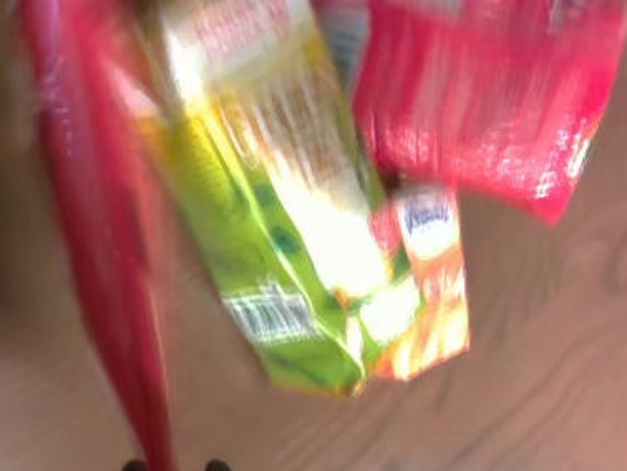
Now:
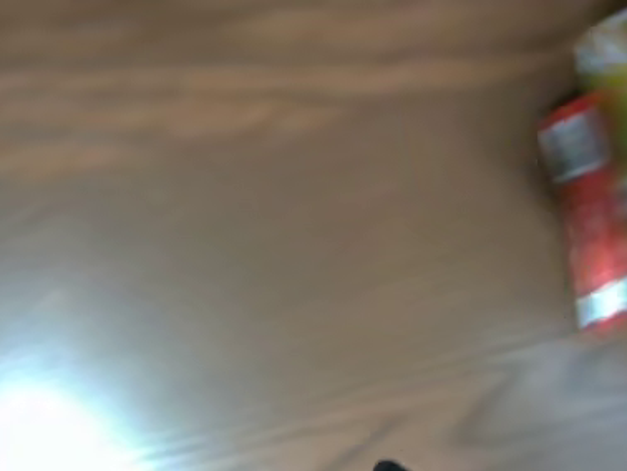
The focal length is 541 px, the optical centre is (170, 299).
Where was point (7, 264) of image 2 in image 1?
out of view
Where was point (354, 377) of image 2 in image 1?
out of view
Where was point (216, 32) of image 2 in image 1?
out of view
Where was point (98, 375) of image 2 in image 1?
out of view
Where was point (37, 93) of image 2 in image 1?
out of view
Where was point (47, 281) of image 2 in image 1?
out of view
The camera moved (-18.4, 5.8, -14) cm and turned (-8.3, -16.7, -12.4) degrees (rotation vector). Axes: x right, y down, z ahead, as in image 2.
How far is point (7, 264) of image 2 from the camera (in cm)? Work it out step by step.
In image 1: out of view, so can't triangulate
Estimated depth ~ 23.8 cm
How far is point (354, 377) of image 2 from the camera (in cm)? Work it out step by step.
In image 1: out of view, so can't triangulate
Estimated depth ~ 31.0 cm
